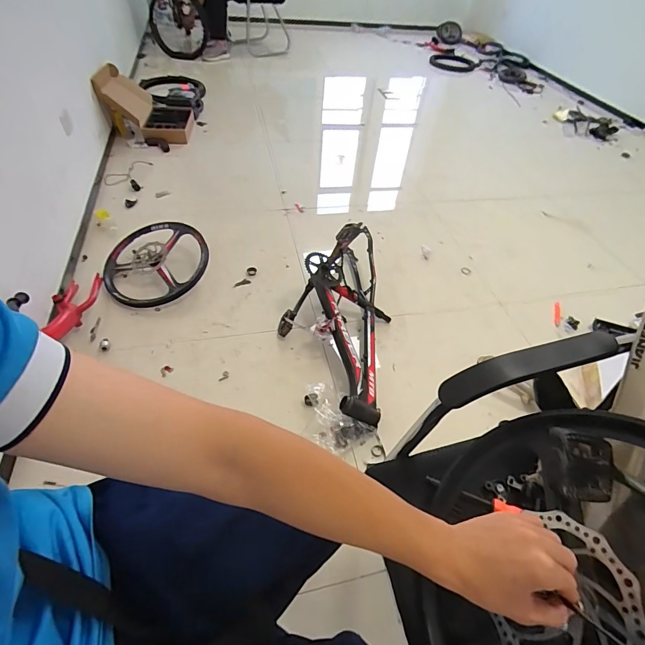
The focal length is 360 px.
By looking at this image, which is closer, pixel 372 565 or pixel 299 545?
pixel 299 545

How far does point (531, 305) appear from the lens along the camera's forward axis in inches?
59.12

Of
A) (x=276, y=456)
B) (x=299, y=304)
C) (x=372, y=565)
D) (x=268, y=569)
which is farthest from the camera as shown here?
(x=299, y=304)

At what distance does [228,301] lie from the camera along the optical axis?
1.47m

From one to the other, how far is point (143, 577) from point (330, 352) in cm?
95.9

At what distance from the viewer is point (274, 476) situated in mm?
284

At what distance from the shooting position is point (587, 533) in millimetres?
371

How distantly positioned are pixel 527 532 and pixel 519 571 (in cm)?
3.4

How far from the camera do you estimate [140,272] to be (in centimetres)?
145.3

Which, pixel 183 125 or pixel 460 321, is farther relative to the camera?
pixel 183 125

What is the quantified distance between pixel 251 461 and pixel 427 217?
1838 mm

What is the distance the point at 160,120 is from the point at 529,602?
2535 mm

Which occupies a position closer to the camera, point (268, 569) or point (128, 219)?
point (268, 569)

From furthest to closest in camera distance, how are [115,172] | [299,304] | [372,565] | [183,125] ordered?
[183,125] → [115,172] → [299,304] → [372,565]

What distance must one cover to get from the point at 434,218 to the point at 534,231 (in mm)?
567

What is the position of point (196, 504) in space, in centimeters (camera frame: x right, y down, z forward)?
(-16.2, 23.3, 46.5)

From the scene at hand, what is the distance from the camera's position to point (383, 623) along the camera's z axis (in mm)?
830

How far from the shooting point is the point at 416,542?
0.32 metres

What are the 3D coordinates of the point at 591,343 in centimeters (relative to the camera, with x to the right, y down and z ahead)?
(40.2, 3.1, 54.2)

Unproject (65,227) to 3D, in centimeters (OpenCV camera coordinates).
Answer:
(-115.8, -42.7, 163.7)

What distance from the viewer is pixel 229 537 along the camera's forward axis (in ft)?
1.48

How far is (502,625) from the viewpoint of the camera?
1.285 feet

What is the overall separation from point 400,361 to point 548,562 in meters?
1.04
